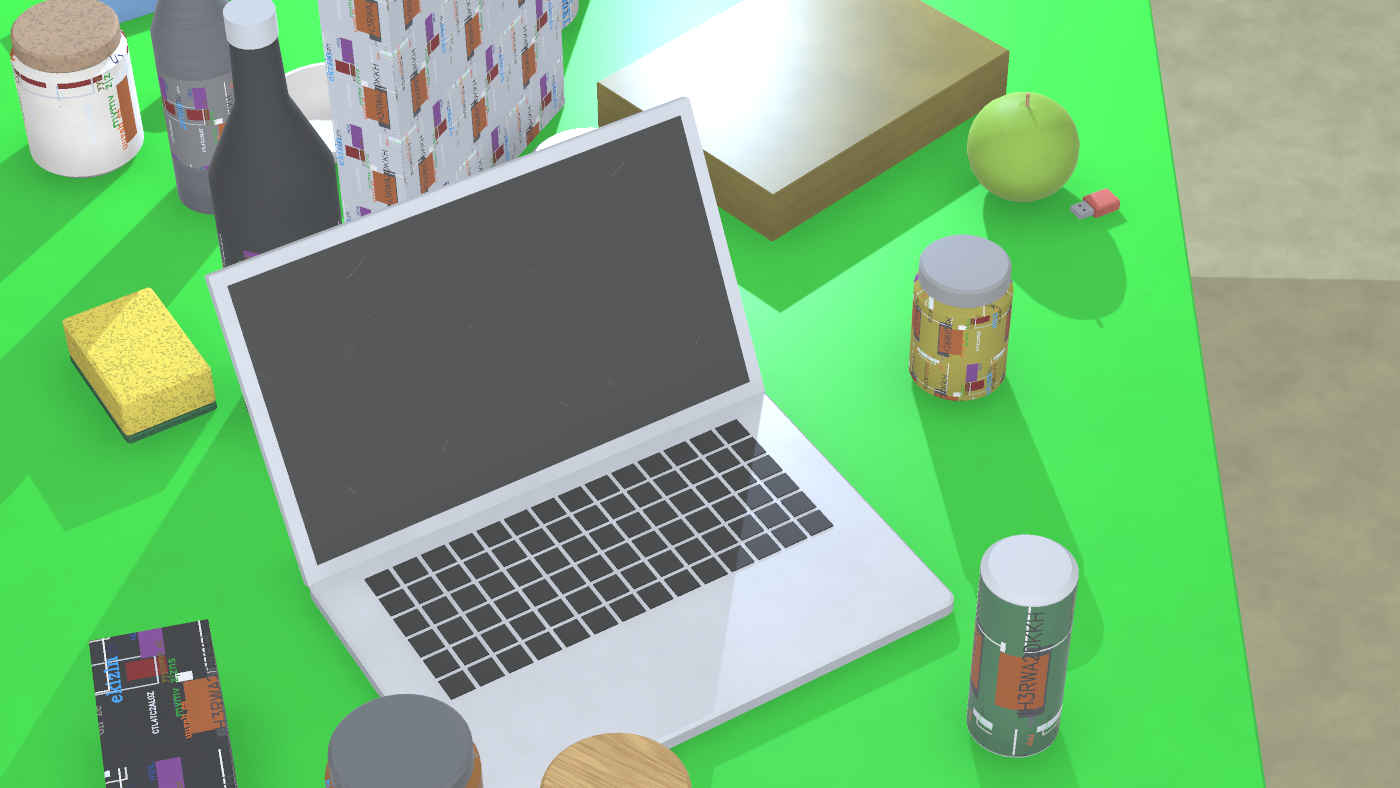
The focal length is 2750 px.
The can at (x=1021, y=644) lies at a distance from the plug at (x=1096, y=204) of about 0.51 metres.
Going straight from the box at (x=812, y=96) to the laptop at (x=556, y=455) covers 0.39 metres.
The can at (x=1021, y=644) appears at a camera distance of 1.49 metres.
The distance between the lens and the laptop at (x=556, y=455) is 1.70 metres.
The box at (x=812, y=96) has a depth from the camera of 1.94 metres.
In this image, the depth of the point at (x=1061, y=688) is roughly 1.53 metres.
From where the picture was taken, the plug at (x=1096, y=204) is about 1.91 metres away.
